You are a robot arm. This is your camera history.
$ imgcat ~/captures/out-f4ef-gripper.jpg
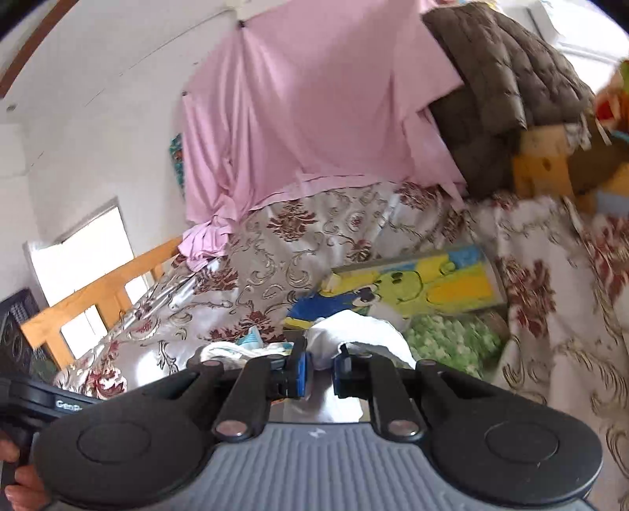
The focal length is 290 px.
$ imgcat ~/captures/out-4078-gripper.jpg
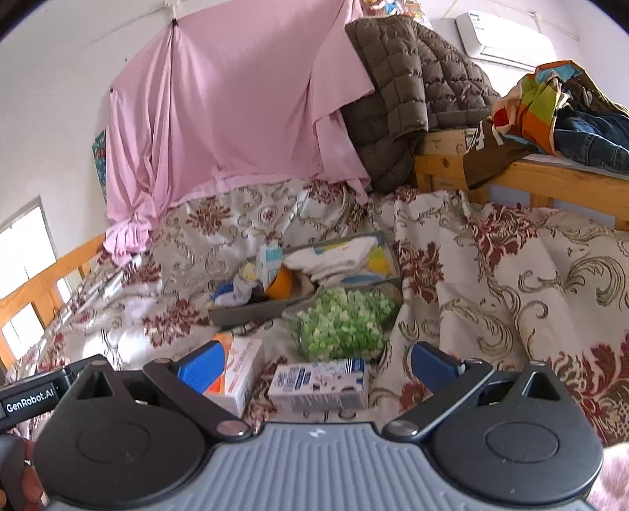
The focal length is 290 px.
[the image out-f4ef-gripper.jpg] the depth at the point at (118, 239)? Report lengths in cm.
Looks like 149.8 cm.
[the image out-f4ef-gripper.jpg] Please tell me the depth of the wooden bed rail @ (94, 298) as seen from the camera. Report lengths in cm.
Around 56.6 cm.
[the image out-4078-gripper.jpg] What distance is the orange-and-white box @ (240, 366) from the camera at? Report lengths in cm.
Estimated at 35.3 cm.
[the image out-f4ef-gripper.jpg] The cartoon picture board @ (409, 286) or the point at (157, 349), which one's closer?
The point at (157, 349) is closer.
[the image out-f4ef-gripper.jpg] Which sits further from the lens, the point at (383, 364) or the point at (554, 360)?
The point at (554, 360), it's more distant.
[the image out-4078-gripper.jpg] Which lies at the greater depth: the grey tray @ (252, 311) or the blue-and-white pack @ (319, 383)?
The grey tray is further away.
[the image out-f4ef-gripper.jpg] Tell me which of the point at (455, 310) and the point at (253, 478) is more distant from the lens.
Probably the point at (455, 310).
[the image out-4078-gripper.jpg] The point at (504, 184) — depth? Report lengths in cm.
About 47.9 cm from the camera.
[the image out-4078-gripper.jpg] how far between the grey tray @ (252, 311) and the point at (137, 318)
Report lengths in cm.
Around 26.0 cm, point to point.
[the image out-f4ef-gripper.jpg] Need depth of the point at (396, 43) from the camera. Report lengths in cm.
Approximately 80.8 cm.
